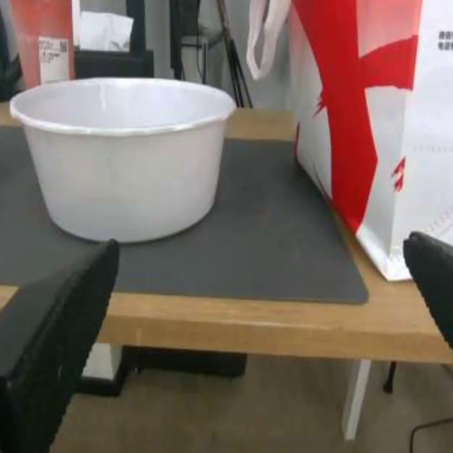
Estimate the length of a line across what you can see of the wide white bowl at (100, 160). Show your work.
True size ≈ 18.4 cm
Edge pixels: (32, 160), (220, 160)
Size in the image = 220 - 32 = 188 px
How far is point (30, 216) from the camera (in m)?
0.379
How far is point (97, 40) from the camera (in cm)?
80.1
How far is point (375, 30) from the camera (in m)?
0.293
